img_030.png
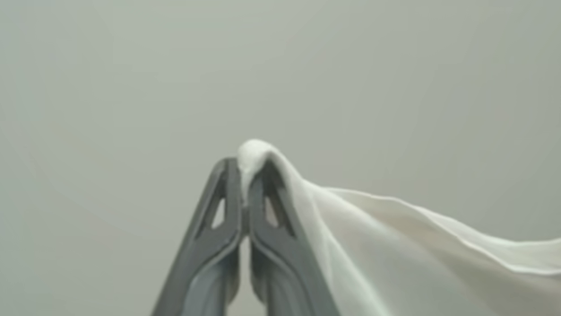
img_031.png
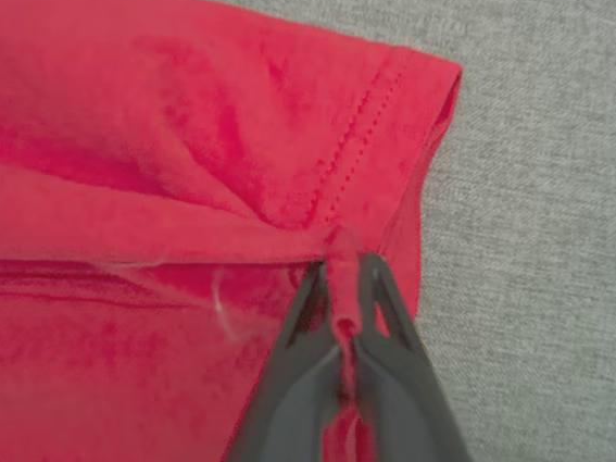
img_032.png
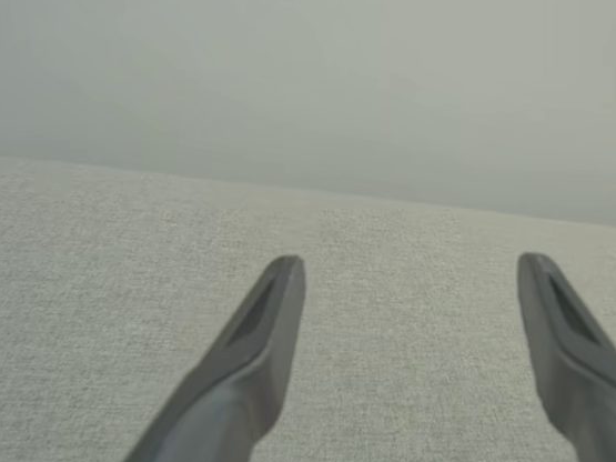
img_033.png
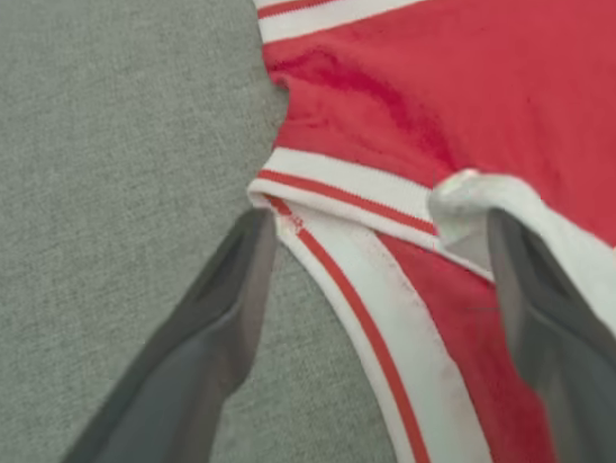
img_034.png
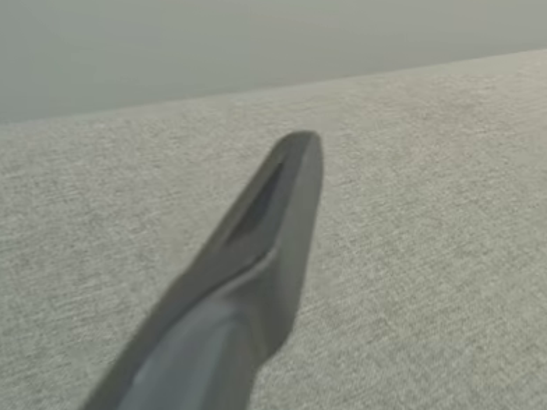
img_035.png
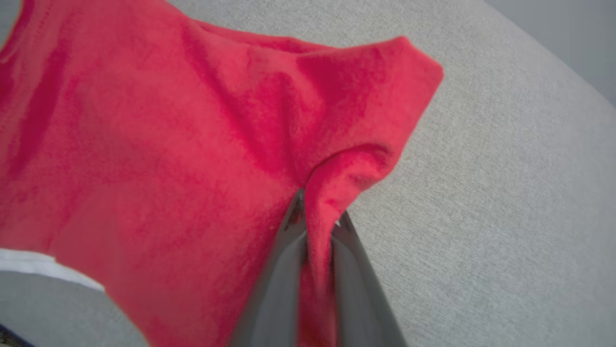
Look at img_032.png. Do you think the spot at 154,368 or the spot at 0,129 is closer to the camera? spot at 154,368
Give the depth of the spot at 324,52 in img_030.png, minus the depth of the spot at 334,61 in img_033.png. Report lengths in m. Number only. 0.474
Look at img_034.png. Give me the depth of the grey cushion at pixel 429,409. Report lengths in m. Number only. 0.185
